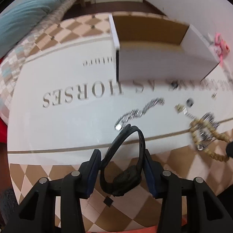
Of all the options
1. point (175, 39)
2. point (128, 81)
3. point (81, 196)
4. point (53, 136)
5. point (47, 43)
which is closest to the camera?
point (81, 196)

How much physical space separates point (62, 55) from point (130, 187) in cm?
26.7

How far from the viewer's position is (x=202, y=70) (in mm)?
149

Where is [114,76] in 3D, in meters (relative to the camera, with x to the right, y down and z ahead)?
(-0.004, -0.067, 0.183)

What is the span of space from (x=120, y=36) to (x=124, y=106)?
0.161 meters

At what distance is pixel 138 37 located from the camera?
0.674 ft

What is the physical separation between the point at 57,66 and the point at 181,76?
0.240 m

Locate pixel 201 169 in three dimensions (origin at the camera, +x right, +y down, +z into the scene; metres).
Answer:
(0.145, 0.089, 0.136)

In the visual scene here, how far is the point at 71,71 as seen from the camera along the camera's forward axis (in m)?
0.188

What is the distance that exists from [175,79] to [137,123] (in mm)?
115

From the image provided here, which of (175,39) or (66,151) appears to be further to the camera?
(175,39)

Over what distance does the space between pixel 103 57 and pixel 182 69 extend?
14.4 cm

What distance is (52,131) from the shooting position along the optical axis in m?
0.157

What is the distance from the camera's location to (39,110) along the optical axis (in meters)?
0.167

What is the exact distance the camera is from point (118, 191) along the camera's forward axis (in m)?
0.096

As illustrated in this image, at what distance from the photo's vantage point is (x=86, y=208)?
0.403ft

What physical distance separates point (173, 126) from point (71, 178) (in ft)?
0.501

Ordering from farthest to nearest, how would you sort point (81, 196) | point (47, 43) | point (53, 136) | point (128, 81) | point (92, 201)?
1. point (47, 43)
2. point (128, 81)
3. point (53, 136)
4. point (92, 201)
5. point (81, 196)

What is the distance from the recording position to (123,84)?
17.8 centimetres

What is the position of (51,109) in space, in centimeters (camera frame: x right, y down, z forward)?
(-11.0, -1.2, 16.7)

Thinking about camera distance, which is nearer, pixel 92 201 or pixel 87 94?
pixel 92 201

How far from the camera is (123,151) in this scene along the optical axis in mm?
149

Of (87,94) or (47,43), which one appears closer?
(87,94)
